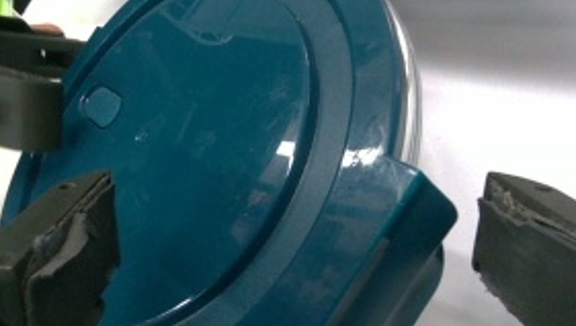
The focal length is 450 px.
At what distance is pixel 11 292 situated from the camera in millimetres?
58

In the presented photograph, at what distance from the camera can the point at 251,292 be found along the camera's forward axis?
0.302 feet

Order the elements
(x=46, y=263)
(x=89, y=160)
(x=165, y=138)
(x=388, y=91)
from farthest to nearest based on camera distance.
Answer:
1. (x=89, y=160)
2. (x=165, y=138)
3. (x=388, y=91)
4. (x=46, y=263)

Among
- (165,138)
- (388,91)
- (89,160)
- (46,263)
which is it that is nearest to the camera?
(46,263)

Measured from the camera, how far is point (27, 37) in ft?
0.661

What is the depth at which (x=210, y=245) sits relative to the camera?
103 mm

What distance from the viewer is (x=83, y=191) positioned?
81 millimetres

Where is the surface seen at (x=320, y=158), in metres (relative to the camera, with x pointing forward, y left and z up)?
(0.096, -0.007, 0.001)

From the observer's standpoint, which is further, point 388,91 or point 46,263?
point 388,91

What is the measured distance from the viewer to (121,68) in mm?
160

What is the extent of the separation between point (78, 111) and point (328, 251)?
126 mm

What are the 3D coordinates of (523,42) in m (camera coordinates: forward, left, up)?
(0.156, -0.079, 0.041)

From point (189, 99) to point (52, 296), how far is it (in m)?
0.077

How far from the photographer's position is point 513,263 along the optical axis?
3.25 inches

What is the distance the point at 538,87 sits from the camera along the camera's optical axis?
0.147 m

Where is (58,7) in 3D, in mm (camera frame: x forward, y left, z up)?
(397, 212, 144)

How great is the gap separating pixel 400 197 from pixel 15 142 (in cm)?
13.4

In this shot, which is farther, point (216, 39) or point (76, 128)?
point (76, 128)

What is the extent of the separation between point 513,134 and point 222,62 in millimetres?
94

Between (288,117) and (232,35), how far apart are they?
0.131ft

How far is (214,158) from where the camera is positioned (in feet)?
0.374

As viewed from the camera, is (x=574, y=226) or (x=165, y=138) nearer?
(x=574, y=226)

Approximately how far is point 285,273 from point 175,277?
1.23 inches
